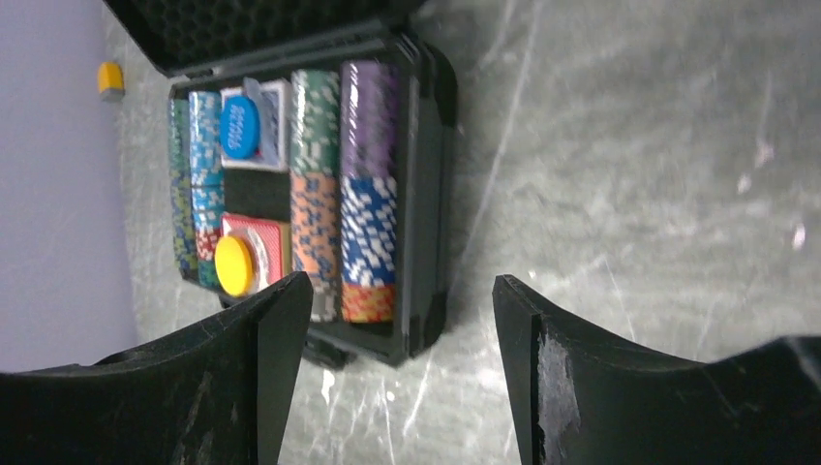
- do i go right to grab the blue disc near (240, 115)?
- nope
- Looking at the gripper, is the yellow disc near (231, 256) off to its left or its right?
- left
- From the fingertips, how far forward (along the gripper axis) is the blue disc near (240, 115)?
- 18.8 centimetres
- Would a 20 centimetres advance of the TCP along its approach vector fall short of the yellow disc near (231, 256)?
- nope
